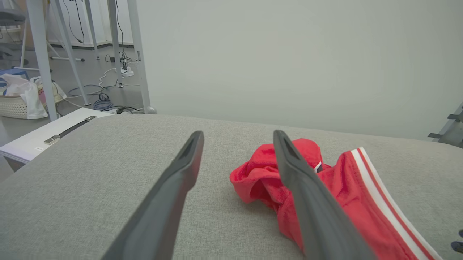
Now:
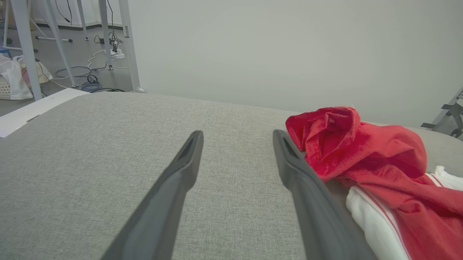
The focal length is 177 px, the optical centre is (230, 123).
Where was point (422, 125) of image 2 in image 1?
[429, 135]
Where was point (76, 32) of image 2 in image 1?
[88, 51]
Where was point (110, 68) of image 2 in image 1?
[120, 86]
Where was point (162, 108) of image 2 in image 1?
[173, 129]
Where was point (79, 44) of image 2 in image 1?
[91, 63]
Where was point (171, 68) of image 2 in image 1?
[180, 88]
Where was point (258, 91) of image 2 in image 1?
[263, 107]
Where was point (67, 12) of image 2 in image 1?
[80, 33]
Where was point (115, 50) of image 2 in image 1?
[125, 68]
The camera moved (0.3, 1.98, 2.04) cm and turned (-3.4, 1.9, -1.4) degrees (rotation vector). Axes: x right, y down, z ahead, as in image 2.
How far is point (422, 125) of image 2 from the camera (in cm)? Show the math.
Same point in image 1: (429, 135)
Lens distortion: too large to triangulate
Depth ≈ 68.2 cm
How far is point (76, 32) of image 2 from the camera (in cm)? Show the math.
Same point in image 1: (88, 51)
Lens distortion: too large to triangulate
Depth ≈ 193.7 cm
